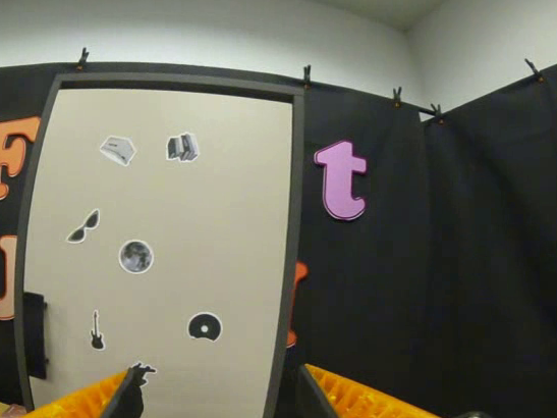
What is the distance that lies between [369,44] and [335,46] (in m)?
0.245

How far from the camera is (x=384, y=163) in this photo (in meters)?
0.974

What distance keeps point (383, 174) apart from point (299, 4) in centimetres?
121.2

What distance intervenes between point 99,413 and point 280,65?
4.791 feet

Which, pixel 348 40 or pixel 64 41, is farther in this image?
pixel 348 40

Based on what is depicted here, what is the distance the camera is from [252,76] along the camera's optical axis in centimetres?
99.6

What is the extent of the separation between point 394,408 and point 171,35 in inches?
60.14

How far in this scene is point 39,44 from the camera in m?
0.993

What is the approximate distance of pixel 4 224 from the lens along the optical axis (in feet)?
2.246

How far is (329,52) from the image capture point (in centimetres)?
142.3

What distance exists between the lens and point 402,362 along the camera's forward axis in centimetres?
91.6

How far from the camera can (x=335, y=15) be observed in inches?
59.46

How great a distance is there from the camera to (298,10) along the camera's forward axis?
1421 mm

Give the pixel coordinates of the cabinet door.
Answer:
[163, 298]

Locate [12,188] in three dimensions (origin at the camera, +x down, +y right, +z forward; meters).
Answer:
(-0.080, -0.744, 0.702)

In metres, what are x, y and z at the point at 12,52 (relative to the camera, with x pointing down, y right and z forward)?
(-0.846, -1.137, 0.946)

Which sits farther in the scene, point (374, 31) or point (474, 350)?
point (374, 31)
